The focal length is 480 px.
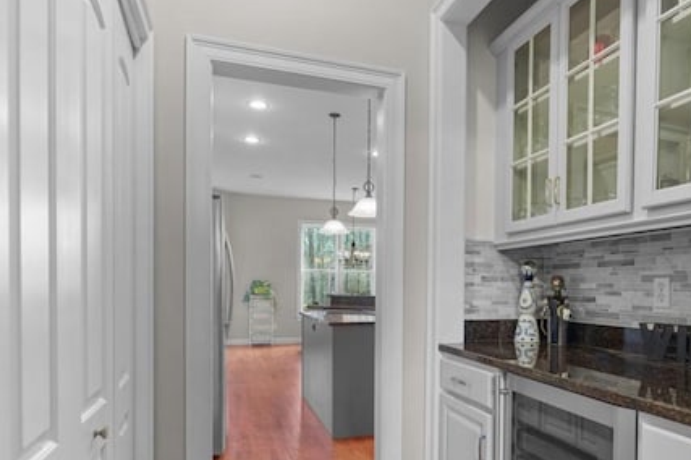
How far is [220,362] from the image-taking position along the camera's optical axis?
3158mm

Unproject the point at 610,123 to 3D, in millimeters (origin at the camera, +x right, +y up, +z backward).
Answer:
(920, 365, -1601)

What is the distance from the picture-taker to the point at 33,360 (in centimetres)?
86

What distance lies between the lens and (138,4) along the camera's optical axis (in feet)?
5.68

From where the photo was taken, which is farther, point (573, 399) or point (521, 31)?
point (521, 31)

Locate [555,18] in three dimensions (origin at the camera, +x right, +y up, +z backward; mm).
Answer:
(849, 839, -1919)

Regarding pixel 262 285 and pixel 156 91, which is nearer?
pixel 156 91

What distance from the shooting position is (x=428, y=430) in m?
2.12

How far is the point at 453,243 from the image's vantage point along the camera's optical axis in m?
2.15

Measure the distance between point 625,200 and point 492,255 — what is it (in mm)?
805

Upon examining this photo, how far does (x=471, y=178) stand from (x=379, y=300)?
0.73 meters

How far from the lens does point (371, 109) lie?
466 centimetres

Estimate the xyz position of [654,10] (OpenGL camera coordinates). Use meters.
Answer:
(0.96, 0.68, -1.46)

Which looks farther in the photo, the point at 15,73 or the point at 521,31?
the point at 521,31

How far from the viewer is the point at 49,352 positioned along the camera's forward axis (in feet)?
3.06

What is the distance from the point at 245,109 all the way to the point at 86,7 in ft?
12.2

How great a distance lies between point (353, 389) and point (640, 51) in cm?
286

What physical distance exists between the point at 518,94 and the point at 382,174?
722mm

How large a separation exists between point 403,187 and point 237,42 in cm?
90

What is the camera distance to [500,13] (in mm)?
2379

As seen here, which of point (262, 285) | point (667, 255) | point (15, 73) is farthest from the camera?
point (262, 285)

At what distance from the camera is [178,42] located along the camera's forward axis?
207 cm

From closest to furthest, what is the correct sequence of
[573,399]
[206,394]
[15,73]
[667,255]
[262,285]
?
1. [15,73]
2. [573,399]
3. [667,255]
4. [206,394]
5. [262,285]
